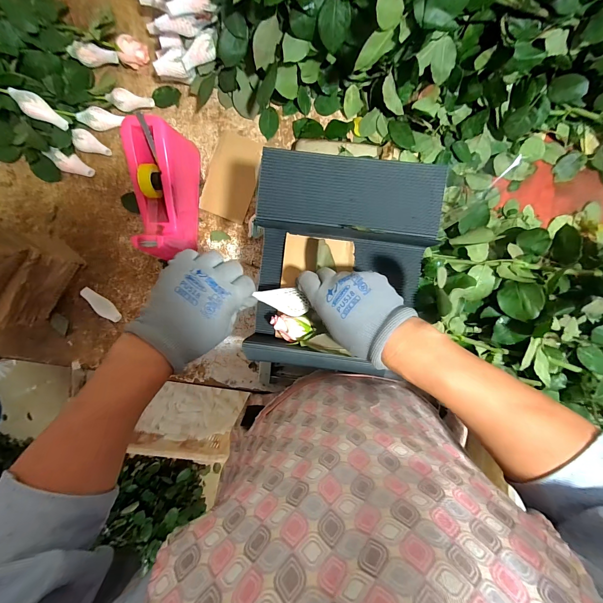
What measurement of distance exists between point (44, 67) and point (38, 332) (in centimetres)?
45.1

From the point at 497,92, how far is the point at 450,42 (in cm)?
9.3

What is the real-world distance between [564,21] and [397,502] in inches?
22.04

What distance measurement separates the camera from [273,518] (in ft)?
0.609

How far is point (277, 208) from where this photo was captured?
0.344 meters

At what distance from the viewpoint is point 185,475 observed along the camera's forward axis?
1.227 meters

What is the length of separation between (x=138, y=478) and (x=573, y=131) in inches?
66.40

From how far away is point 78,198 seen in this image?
1.694ft

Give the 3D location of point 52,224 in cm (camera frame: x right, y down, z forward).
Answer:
(-45.1, -13.9, 52.4)

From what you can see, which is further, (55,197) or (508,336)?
(55,197)

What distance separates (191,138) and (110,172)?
6.25 inches

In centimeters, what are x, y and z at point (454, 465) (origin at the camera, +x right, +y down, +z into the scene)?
(12.4, 13.3, 23.6)

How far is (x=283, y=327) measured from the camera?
14.27 inches

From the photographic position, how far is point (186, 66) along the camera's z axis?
43.2 cm

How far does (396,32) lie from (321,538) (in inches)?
20.83

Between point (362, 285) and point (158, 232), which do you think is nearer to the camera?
point (362, 285)

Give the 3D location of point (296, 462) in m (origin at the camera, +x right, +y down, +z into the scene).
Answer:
(-0.004, 0.130, 0.233)

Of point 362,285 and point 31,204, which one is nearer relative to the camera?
point 362,285

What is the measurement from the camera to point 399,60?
0.411 m

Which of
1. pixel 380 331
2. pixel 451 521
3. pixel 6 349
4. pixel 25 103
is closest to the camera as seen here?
pixel 451 521

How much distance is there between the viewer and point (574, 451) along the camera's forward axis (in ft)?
0.775

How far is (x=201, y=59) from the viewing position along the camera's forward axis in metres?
0.433

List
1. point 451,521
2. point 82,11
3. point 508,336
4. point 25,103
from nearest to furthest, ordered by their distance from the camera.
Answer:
point 451,521 → point 508,336 → point 25,103 → point 82,11
